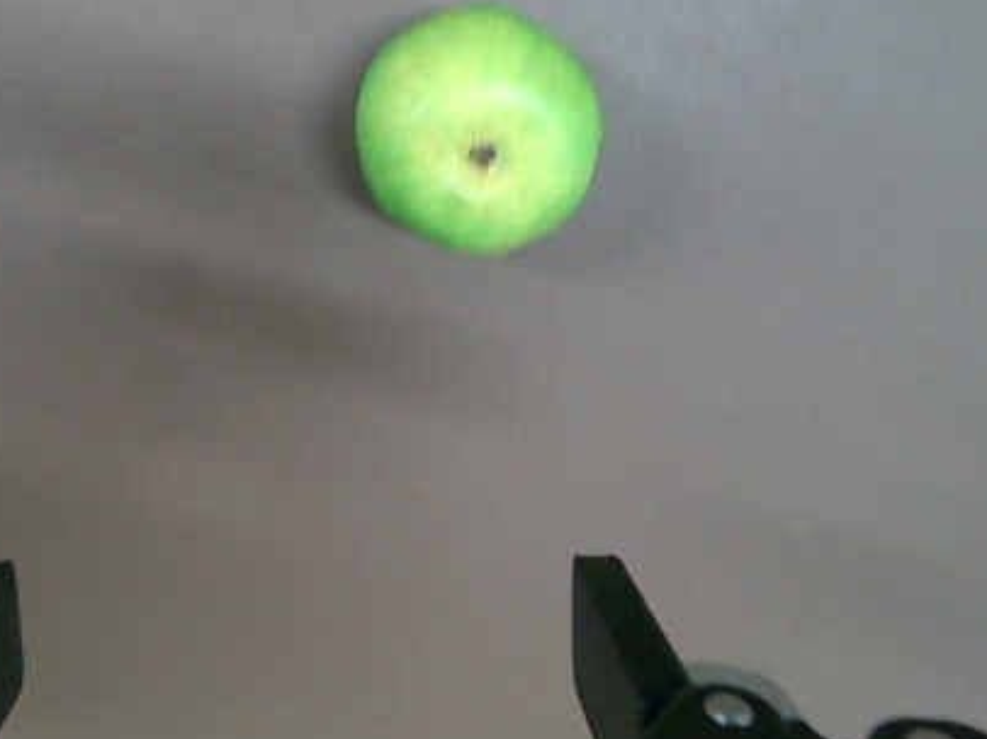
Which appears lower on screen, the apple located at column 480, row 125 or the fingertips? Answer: In the camera image, the fingertips appear lower than the apple located at column 480, row 125.
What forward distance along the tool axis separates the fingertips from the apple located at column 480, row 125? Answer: Close to 0.113 m.
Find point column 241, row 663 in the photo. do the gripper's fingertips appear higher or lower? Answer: The gripper's fingertips are higher in the photo.
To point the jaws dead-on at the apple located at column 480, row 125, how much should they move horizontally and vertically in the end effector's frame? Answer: You'd go 0.046 m right and 0.078 m up.
